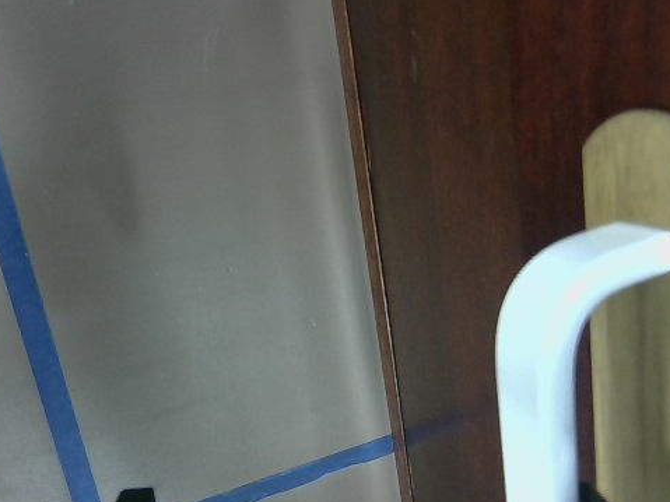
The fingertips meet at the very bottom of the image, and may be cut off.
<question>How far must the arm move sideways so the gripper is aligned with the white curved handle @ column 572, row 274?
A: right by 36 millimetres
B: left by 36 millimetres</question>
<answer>A</answer>
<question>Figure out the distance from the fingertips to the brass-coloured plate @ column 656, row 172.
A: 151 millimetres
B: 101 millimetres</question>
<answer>B</answer>
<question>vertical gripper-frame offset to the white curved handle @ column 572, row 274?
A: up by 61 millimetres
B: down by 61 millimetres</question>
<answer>A</answer>
